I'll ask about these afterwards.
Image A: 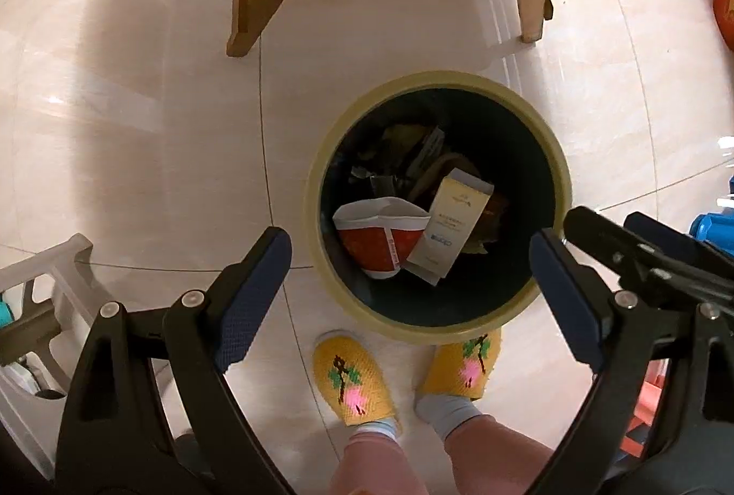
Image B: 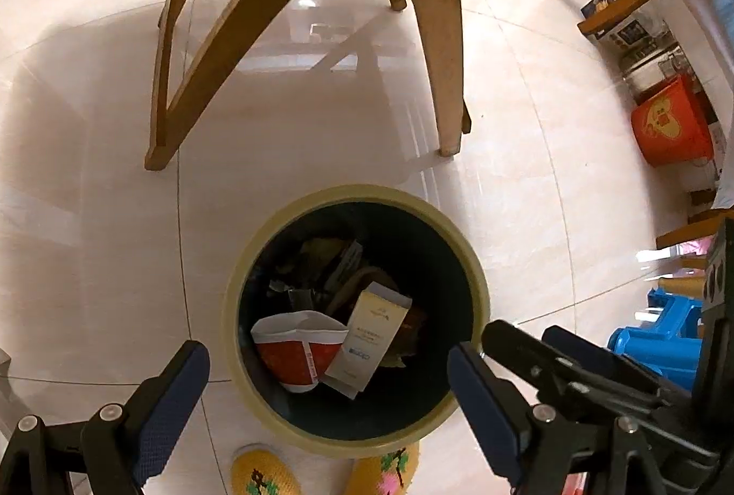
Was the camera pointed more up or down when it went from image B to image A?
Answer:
down
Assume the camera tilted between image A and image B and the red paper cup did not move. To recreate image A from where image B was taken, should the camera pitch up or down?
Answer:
down
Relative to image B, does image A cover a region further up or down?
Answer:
down
